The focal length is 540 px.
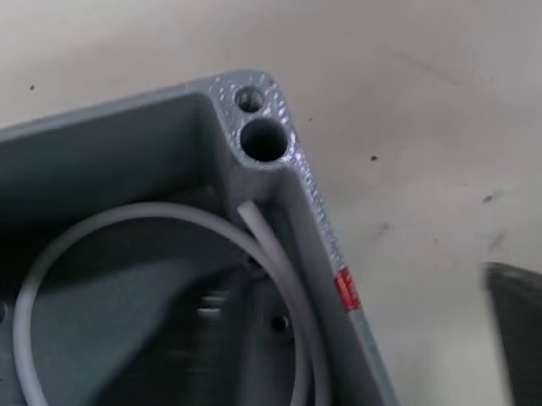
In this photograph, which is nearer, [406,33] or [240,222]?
[240,222]

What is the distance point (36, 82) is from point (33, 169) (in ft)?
0.147

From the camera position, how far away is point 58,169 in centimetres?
9.3

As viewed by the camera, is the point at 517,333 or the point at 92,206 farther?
the point at 92,206

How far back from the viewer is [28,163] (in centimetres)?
8.7

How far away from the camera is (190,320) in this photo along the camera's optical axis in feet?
0.239

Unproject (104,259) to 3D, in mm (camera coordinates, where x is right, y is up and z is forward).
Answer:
(-35, -12, 116)

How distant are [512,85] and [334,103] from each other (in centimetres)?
5.1

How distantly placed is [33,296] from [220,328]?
0.057 m

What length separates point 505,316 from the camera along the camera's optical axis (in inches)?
3.34

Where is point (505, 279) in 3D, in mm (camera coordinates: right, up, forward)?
(39, -13, 87)

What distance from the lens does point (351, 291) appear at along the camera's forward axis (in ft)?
0.271

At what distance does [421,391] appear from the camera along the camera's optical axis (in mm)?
106

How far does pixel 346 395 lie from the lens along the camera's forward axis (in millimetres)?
96

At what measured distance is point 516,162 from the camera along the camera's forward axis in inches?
5.32

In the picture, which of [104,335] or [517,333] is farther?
[104,335]

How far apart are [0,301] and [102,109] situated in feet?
0.180
